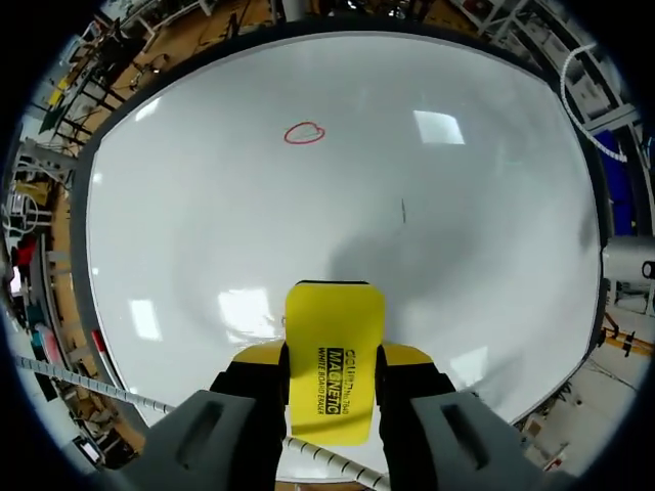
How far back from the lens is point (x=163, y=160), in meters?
The camera is 0.165 metres from point (x=163, y=160).
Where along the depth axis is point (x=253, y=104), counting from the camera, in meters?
Point (x=253, y=104) sits about 0.163 metres away.
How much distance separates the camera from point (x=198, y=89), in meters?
About 0.164 metres.
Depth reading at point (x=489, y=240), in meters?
Its depth is about 0.160 metres.
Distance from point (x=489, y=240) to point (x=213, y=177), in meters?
Roughly 0.257 metres.
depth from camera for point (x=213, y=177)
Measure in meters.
It's roughly 0.164 metres from the lens.
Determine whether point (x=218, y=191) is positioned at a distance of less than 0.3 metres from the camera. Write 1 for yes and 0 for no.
1
